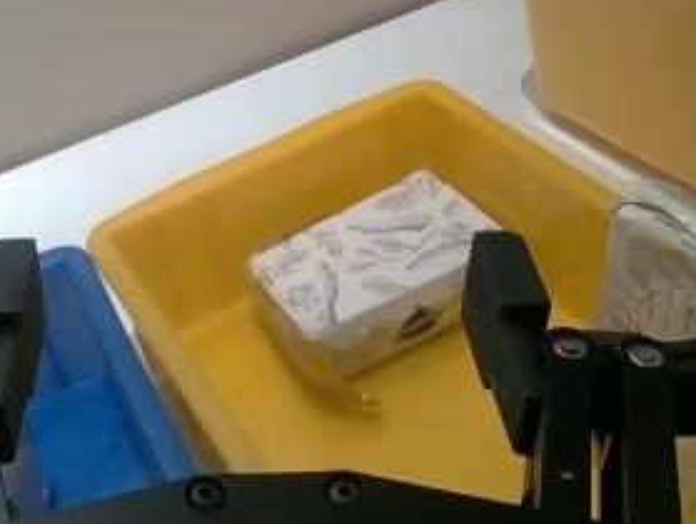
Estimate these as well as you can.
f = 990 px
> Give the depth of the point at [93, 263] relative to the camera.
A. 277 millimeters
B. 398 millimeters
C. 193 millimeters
B.
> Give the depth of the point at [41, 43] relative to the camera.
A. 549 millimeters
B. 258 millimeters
A.
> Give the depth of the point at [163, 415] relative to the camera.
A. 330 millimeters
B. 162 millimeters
A.
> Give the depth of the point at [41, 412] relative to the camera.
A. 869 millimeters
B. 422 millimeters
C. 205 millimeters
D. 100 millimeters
B.
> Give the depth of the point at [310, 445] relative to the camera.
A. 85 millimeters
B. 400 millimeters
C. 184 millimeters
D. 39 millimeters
B.
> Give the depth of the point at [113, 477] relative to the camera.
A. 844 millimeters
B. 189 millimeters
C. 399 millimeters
C.
